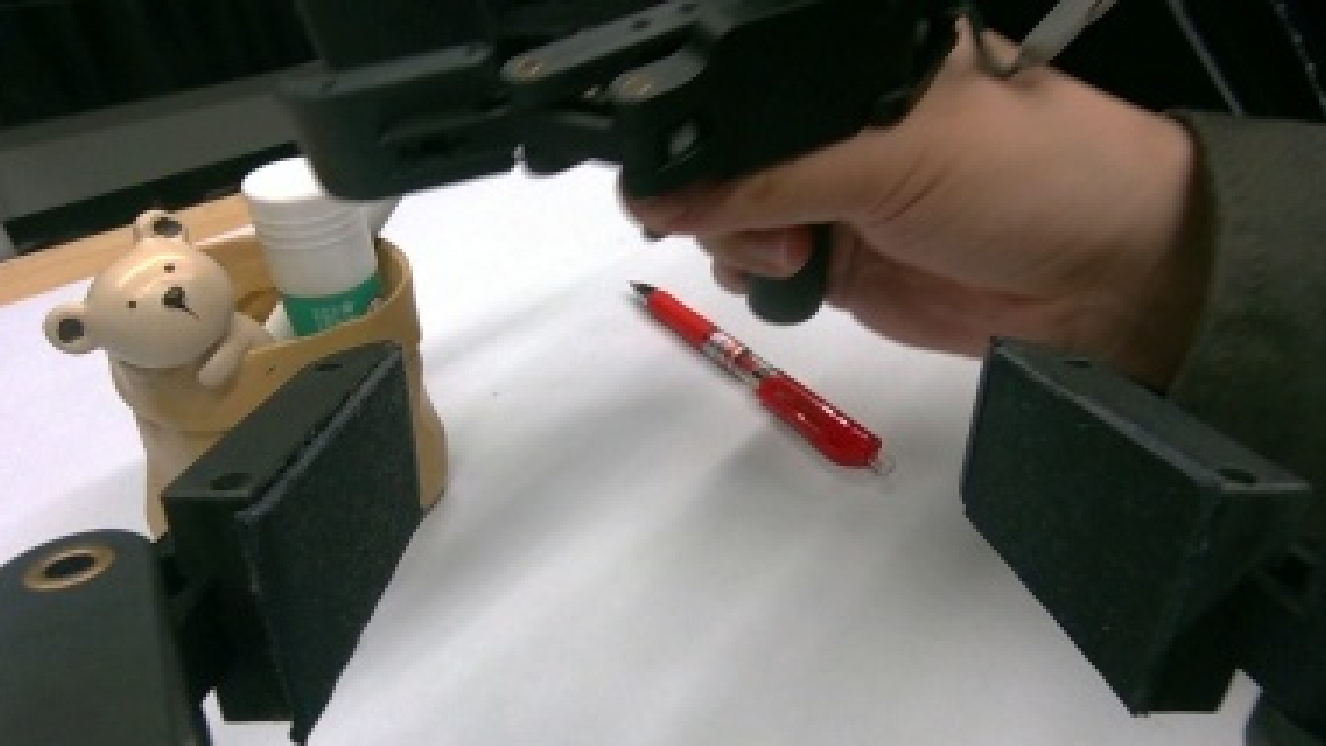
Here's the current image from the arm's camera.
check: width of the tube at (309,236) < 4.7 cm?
Yes
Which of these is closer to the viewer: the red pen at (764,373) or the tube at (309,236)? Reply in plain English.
For the red pen at (764,373) versus the tube at (309,236), closer to the camera is the tube.
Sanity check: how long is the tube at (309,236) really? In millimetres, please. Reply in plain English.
The longest side of the tube at (309,236) is approximately 40 mm.
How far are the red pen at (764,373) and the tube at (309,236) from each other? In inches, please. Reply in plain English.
The red pen at (764,373) and the tube at (309,236) are 6.6 in apart.
